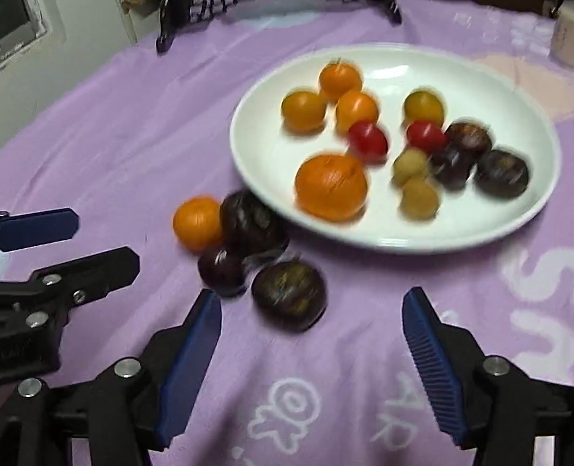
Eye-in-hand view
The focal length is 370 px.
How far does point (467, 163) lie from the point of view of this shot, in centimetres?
Relative to the camera, point (467, 163) sits at a depth of 22.1 cm.
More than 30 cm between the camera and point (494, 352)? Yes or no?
No.
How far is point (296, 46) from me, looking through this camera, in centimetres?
The depth of point (296, 46) is 44.0 cm.
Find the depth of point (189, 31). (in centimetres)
Point (189, 31) sits 55.4 cm from the camera.
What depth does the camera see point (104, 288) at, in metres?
The depth of point (104, 288) is 0.141 m.
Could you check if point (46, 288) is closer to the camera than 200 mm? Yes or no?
Yes.
